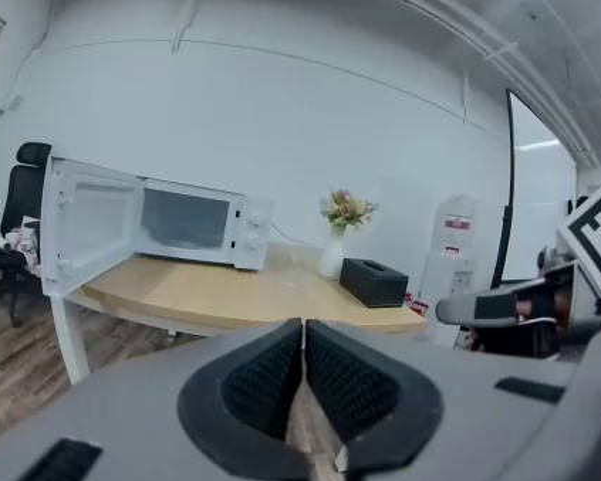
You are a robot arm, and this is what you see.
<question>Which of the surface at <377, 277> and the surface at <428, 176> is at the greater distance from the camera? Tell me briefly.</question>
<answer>The surface at <428, 176> sits farther back.</answer>
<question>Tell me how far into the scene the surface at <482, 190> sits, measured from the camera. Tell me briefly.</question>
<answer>The surface at <482, 190> sits about 179 cm away.</answer>
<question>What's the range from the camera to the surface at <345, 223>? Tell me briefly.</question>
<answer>It's about 73 cm away.</answer>
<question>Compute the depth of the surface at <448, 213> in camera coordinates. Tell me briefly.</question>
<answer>It's about 157 cm away.</answer>
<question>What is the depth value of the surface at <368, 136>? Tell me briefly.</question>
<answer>The depth is 148 cm.</answer>
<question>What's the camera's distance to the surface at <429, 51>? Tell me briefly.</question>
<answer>148 cm, roughly.</answer>
